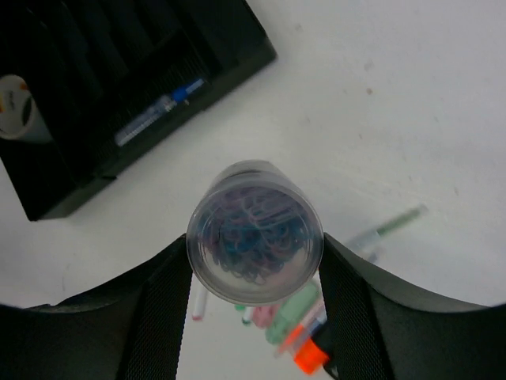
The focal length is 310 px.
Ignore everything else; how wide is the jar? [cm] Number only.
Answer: 5.7
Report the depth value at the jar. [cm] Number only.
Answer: 13.7
